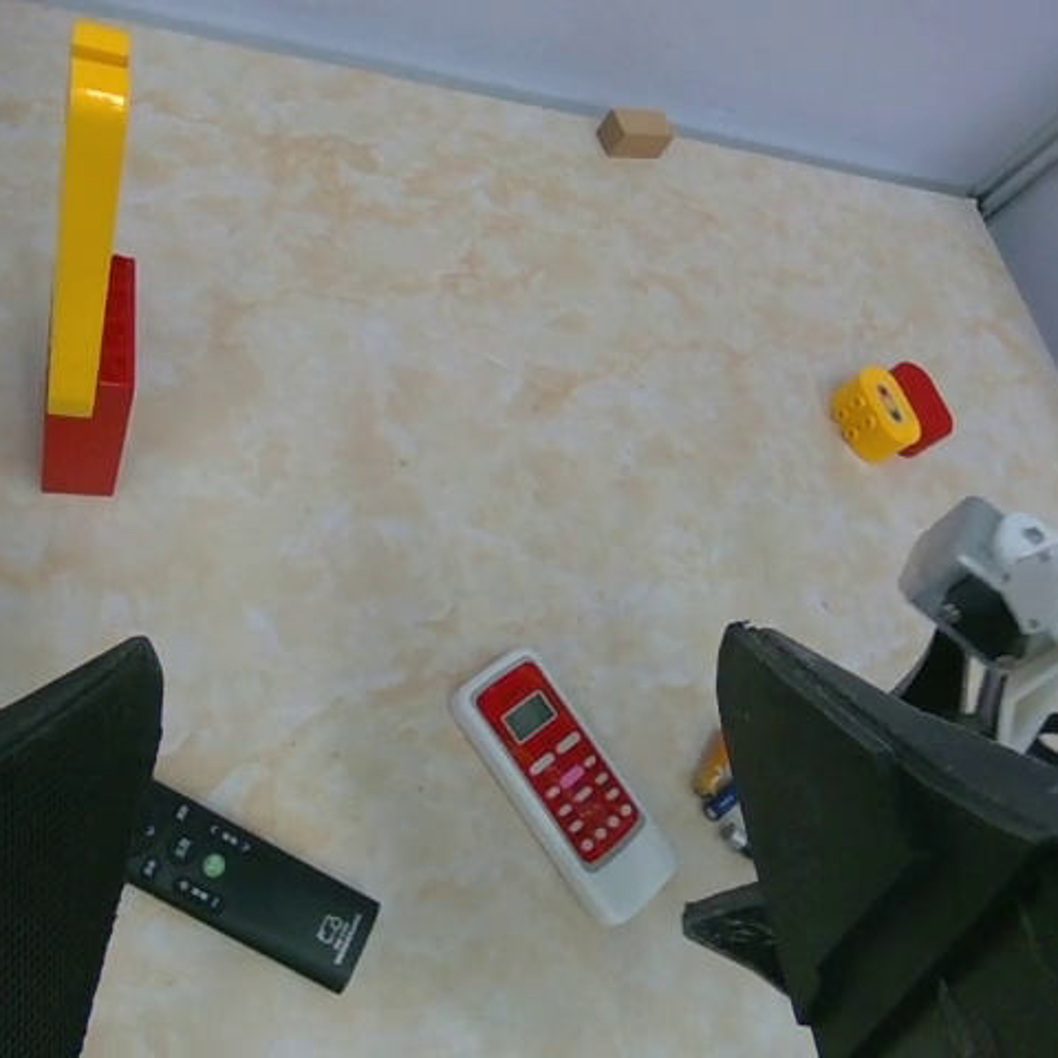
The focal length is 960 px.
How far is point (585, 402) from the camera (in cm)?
59.3
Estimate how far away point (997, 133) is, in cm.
87.6
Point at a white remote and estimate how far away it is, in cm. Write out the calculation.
Location: (576, 803)
Opposite edges: (487, 671), (644, 903)
Span in pixels = sqrt((644 - 487)^2 + (903 - 671)^2) = 280 px
Real span ≈ 13.3 cm
Depth = focal length * real span / span in pixels = 960 * 13.3 / 280 = 45.6 cm
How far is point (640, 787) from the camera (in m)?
0.49
